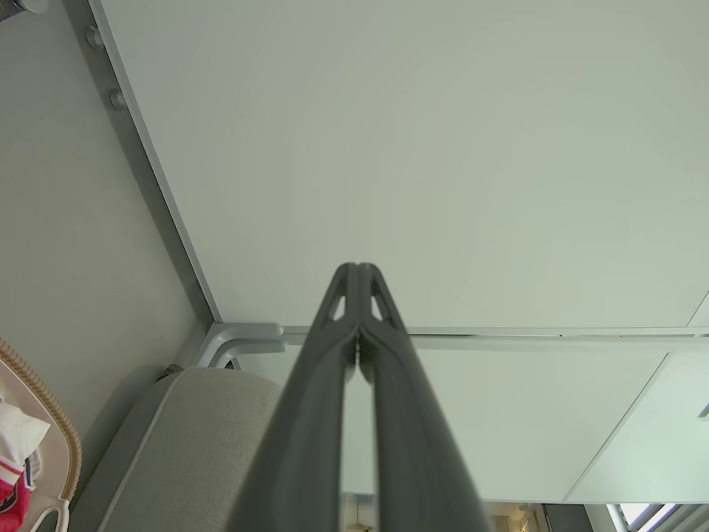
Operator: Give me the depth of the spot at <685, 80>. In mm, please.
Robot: 563 millimetres
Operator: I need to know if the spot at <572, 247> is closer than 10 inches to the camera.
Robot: No
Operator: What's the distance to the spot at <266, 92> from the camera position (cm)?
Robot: 63.4 centimetres
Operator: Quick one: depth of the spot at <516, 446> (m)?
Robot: 1.202 metres
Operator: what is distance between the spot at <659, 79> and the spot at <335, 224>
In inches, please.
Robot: 24.0 inches
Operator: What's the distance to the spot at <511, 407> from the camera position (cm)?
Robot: 108.2 centimetres
